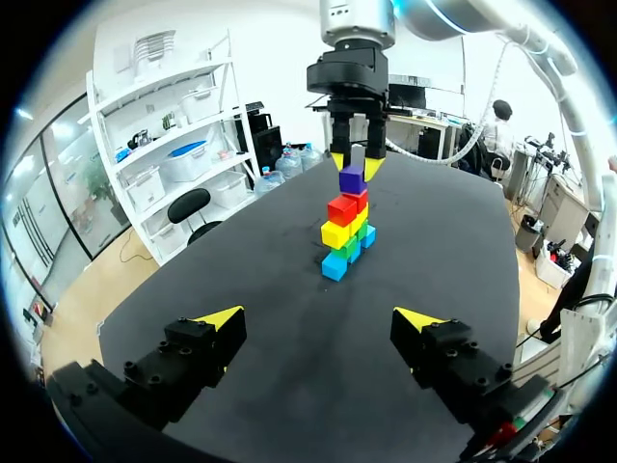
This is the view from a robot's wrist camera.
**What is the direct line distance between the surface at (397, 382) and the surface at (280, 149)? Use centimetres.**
210.1 cm.

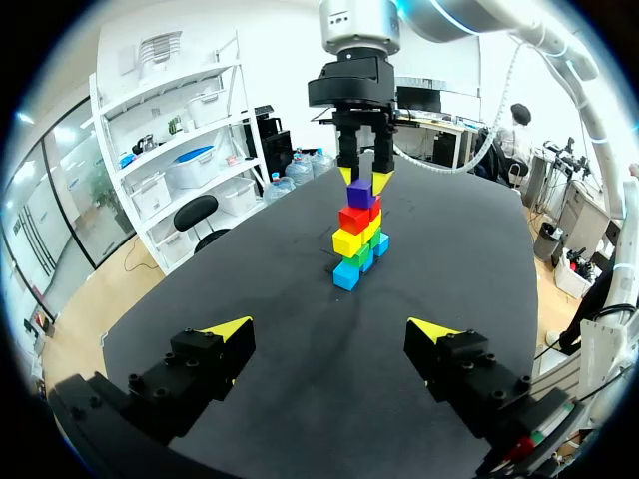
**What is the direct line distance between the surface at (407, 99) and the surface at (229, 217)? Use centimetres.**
273.4 cm.

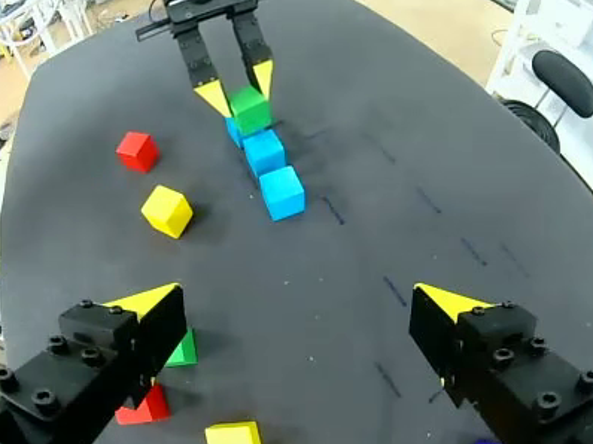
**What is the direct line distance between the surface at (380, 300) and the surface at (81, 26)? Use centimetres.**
290.5 cm.

